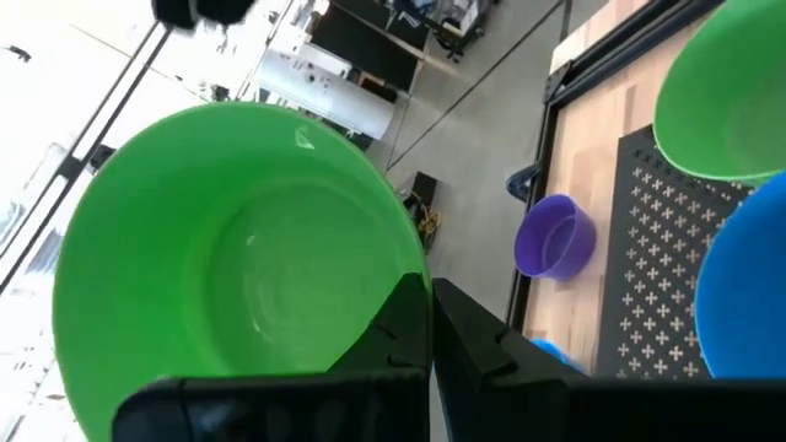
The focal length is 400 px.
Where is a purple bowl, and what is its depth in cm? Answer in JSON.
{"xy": [555, 238], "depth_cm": 56.8}
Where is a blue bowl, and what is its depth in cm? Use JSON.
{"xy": [741, 289], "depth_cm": 16.2}
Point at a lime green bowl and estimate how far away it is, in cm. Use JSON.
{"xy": [241, 244], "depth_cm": 15.5}
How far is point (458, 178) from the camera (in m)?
3.292
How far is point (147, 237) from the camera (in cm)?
14.0
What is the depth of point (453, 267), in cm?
278.6
